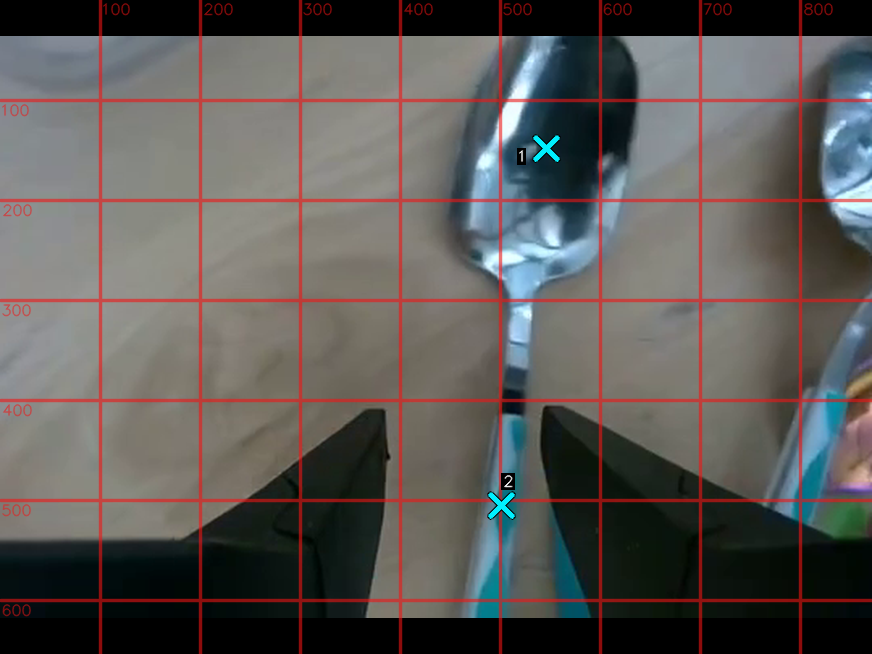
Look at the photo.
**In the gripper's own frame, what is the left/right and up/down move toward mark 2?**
1.0 cm to the right; 2.1 cm down

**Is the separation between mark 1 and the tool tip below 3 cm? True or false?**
false

